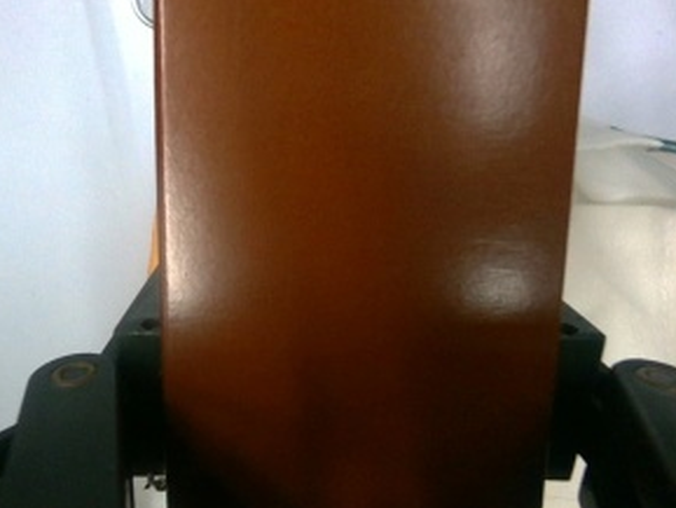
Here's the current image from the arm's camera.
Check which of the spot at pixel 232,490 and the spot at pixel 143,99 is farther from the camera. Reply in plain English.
The spot at pixel 143,99, it's more distant.
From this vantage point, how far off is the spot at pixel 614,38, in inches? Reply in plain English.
Around 10.3 inches.
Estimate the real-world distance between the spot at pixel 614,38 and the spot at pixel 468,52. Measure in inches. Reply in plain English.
About 9.5 inches apart.
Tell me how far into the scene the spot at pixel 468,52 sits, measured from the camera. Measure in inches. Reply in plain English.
About 2.6 inches.
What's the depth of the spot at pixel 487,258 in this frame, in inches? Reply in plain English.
It's 2.8 inches away.
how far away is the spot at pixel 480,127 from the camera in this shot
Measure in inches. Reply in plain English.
Close to 2.7 inches.
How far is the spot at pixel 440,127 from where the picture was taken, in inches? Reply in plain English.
Around 2.6 inches.
